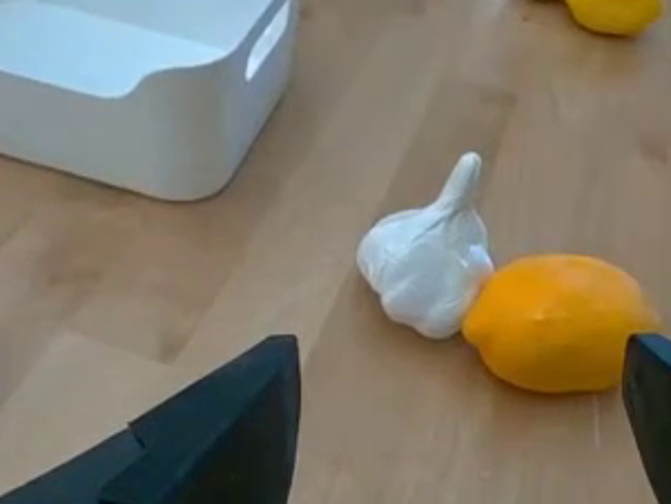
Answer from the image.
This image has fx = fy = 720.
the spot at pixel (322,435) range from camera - 270 mm.
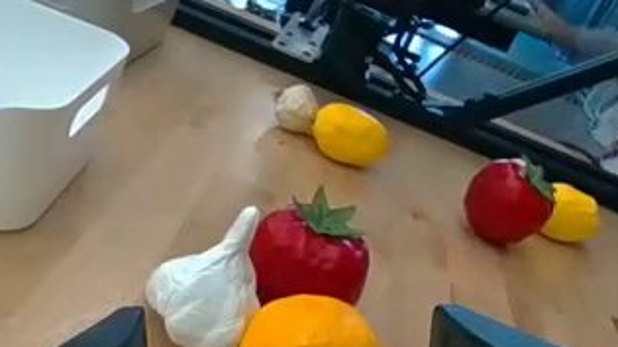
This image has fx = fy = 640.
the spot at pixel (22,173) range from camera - 308 mm.
